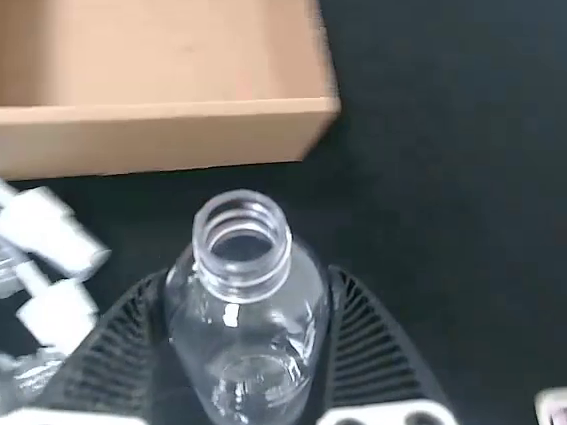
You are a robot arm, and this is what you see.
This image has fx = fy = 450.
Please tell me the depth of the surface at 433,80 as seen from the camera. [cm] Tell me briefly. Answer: 28.1 centimetres, roughly.
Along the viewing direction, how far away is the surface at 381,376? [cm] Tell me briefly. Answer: About 9.1 centimetres from the camera.
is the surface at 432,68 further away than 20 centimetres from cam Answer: Yep
